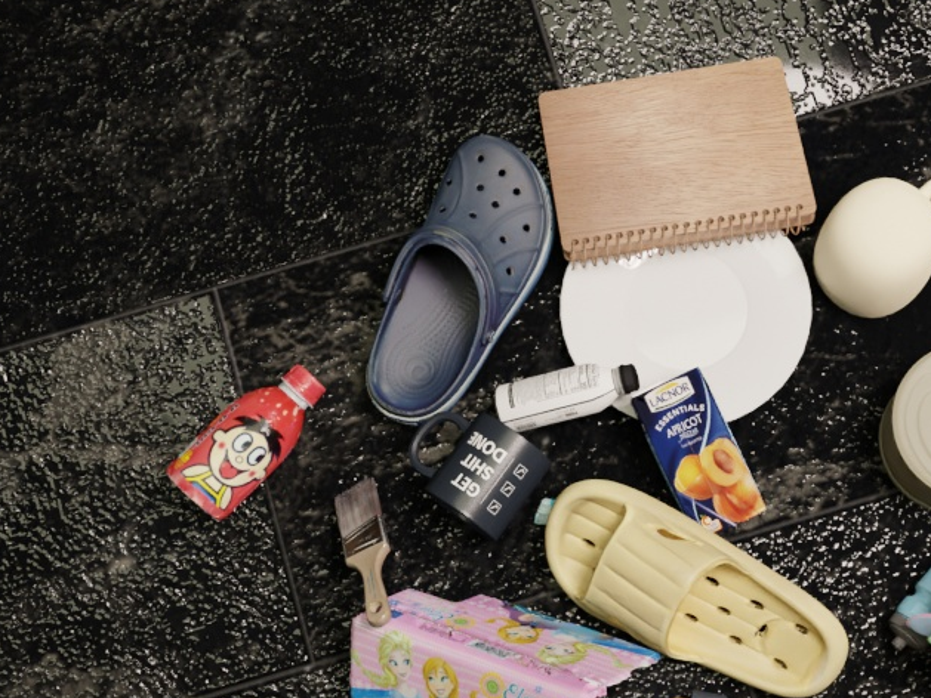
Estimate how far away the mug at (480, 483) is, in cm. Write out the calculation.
Edge pixels: (421, 423), (526, 503)
True size ≈ 10.6 cm
Apparent size = √((526 - 421)² + (503 - 423)²) = 132 px
Focal length ≈ 1360 px
Distance from the camera = focal length × true size / apparent size = 1360 × 10.6 / 132 = 109.2 cm
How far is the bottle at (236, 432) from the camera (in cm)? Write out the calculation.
Edge pixels: (189, 497), (312, 374)
True size ≈ 14.2 cm
Apparent size = √((312 - 189)² + (497 - 374)²) = 174 px
Distance from the camera = focal length × true size / apparent size = 1360 × 14.2 / 174 = 111.0 cm
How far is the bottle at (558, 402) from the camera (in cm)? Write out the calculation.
Edge pixels: (496, 411), (638, 375)
True size ≈ 11.9 cm
Apparent size = √((638 - 496)² + (411 - 375)²) = 146 px
Distance from the camera = focal length × true size / apparent size = 1360 × 11.9 / 146 = 110.8 cm
